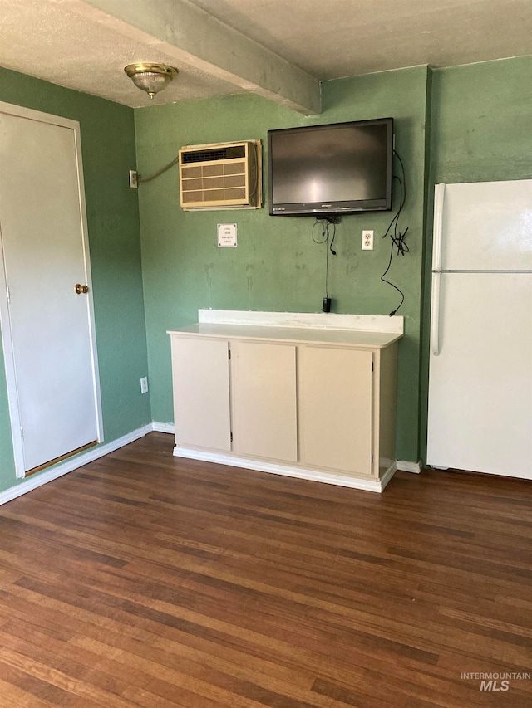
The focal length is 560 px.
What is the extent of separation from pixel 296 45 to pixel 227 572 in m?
2.59

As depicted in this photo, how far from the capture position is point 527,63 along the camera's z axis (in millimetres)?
3088

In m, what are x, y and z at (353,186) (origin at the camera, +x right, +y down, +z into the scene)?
(0.52, -0.99, 3.32)

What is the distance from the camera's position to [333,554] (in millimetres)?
2672

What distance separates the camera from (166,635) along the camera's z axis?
215cm

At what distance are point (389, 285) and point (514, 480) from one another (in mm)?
1424

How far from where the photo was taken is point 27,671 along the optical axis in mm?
1992

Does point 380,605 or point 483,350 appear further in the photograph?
point 483,350

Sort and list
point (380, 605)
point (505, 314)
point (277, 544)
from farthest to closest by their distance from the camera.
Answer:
point (505, 314) > point (277, 544) > point (380, 605)

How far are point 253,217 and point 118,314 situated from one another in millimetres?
1235

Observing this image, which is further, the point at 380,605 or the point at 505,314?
the point at 505,314

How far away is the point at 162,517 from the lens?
3102 millimetres

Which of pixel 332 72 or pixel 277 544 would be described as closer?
pixel 277 544

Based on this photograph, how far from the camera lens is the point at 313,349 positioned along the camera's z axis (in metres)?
3.36

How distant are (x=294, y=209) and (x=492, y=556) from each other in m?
2.22

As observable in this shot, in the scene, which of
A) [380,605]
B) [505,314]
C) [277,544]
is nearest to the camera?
[380,605]

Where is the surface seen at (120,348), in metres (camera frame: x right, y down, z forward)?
(-1.09, -0.04, 4.21)

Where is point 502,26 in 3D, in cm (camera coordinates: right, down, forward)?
(112, -154, 265)

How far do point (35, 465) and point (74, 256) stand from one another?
1373 mm

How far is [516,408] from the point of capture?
331cm

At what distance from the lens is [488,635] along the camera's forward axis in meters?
2.10

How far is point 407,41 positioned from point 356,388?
1.84 metres

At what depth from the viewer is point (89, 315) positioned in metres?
3.90
